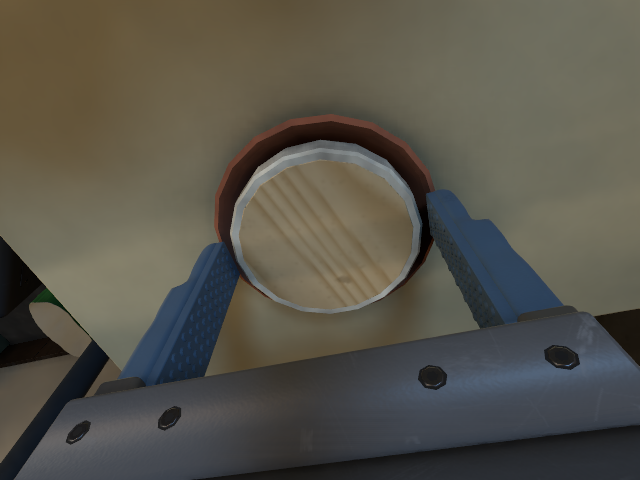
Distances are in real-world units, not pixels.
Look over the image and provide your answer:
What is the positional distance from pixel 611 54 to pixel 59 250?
27.7 cm

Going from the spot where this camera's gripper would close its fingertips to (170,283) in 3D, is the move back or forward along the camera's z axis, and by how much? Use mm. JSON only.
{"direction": "forward", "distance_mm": 46}

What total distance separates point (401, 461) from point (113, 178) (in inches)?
6.82

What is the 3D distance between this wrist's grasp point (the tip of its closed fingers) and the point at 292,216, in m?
0.021

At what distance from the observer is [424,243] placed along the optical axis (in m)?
0.162

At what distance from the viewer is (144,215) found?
0.176m

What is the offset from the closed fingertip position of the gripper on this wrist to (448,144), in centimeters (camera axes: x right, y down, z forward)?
(5.6, -4.2, 0.1)

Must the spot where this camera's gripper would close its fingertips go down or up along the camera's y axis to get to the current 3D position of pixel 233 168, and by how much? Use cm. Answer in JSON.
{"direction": "up", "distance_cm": 2.8}

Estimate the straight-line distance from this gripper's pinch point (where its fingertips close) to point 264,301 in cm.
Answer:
7.4

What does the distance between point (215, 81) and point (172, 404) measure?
124mm

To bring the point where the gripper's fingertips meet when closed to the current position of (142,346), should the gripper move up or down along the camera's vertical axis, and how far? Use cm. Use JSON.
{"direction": "down", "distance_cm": 3.5}

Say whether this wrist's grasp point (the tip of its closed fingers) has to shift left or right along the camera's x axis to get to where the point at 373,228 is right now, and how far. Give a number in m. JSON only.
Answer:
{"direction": "right", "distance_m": 0.020}

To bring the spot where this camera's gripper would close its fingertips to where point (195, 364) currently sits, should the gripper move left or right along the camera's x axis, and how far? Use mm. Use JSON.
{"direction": "left", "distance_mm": 44}

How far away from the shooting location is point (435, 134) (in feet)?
0.502

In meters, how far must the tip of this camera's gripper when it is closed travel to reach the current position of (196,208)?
0.070

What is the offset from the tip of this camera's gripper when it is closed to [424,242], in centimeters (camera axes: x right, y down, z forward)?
(4.7, 0.3, 0.7)

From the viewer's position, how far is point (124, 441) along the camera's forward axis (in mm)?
65

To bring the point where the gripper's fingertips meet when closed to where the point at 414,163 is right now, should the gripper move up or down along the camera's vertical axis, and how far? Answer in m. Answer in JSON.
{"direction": "up", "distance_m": 0.030}

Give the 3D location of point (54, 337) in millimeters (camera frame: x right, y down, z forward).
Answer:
(-841, 309, 1080)

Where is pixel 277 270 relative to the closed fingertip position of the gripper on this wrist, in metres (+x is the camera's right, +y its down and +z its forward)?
(-0.022, 0.016, 0.002)
